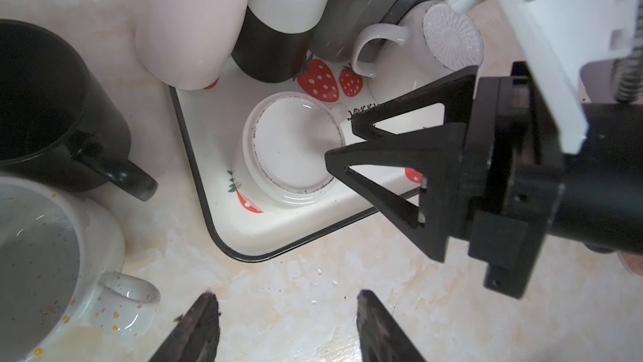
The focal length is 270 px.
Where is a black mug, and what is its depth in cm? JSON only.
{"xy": [6, 105], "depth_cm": 18.2}
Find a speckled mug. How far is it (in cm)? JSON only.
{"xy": [11, 249], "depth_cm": 19.3}
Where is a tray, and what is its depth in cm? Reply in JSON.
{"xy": [252, 236], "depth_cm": 25.1}
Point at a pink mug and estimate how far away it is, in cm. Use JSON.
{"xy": [191, 14], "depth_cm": 18.2}
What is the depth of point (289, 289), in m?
0.252
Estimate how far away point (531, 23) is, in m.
0.086
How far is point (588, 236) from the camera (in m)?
0.108
